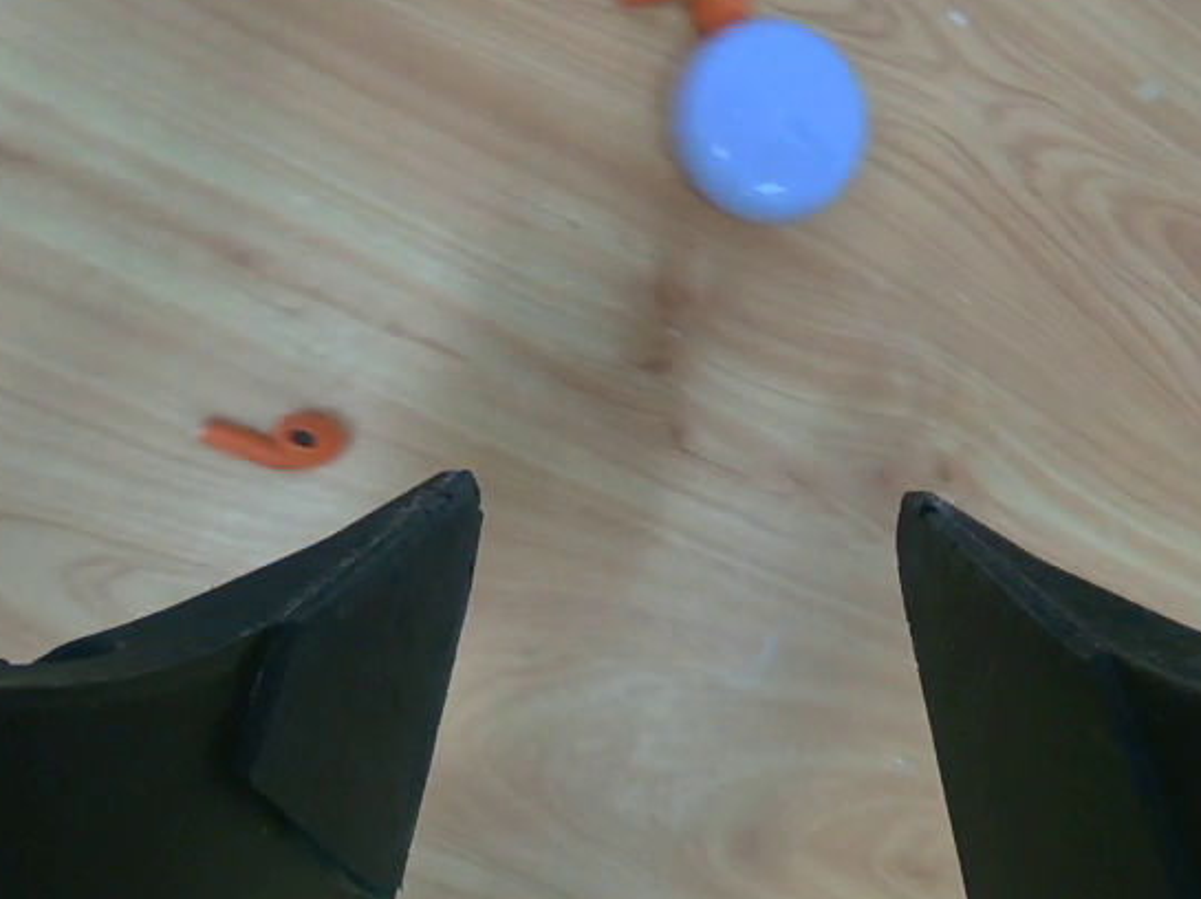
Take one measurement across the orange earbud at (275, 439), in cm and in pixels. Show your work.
True size ≈ 3.3 cm
Edges: (201, 439), (347, 439)
Size in the image = 347 − 201 = 146 px
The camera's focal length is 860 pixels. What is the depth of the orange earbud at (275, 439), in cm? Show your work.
Distance = focal length × true size / size in the image = 860 × 3.3 / 146 = 19.4 cm
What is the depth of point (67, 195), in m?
0.193
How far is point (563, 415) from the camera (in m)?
0.220
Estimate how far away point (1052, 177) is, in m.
0.247
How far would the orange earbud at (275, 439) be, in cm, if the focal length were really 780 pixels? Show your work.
Distance = focal length × true size / size in the image = 780 × 3.3 / 146 = 17.6 cm
